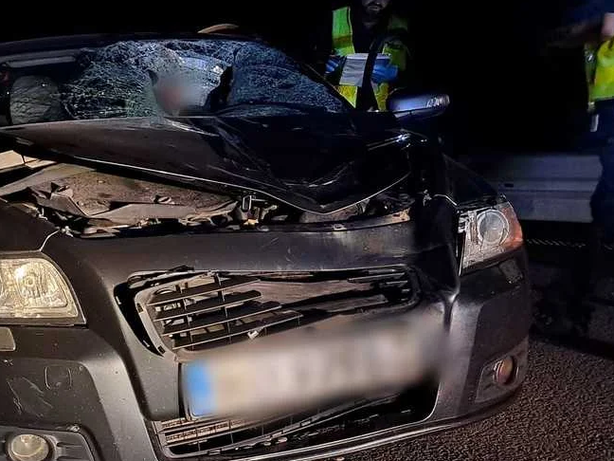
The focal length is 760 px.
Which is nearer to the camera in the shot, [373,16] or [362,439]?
[362,439]

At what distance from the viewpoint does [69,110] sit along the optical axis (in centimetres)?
316

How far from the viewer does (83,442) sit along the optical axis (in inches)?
73.4

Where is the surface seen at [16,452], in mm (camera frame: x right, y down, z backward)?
(-738, 564, -1898)

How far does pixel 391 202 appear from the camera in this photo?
2.29m

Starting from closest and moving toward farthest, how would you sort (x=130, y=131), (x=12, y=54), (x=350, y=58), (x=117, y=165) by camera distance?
(x=117, y=165), (x=130, y=131), (x=12, y=54), (x=350, y=58)

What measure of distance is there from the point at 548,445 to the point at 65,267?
169 centimetres

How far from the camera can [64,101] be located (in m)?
3.23

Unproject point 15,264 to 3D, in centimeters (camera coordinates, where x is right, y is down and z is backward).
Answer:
(-75, 9, -194)

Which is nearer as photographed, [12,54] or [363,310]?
[363,310]

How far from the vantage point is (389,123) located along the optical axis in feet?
9.99

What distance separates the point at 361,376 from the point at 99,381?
0.68 m

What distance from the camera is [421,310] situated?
204cm

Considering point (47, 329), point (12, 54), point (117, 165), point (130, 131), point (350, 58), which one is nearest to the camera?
point (47, 329)

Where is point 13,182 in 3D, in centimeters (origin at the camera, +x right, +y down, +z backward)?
(-87, -14, -226)

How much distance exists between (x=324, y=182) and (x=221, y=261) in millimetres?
486

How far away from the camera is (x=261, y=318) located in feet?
6.41

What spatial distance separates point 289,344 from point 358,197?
510 mm

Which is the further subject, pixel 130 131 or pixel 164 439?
pixel 130 131

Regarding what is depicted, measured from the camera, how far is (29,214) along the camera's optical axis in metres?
2.06

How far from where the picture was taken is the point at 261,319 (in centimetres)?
195

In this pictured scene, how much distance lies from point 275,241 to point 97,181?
0.69 meters

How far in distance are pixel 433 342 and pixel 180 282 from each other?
2.29ft
